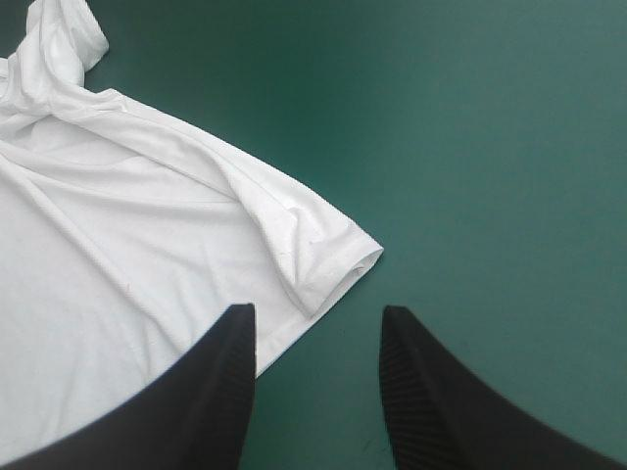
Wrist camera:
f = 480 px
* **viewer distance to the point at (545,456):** 62 mm
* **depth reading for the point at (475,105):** 480 mm
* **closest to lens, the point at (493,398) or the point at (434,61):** the point at (493,398)
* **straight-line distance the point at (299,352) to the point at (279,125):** 234 mm
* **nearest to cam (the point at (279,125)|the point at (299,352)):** the point at (299,352)
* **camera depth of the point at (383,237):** 449 mm
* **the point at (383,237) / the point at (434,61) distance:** 200 mm
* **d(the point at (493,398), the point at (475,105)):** 445 mm
